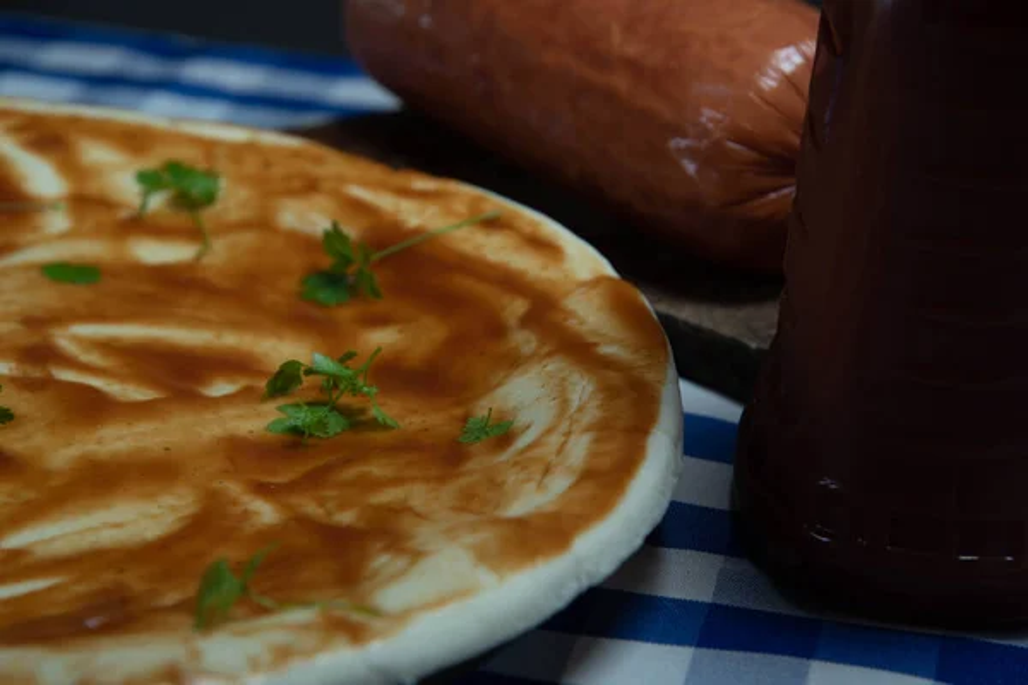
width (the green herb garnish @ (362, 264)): 0.02 m
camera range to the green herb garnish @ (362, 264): 0.54 m
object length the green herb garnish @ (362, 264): 0.05 m
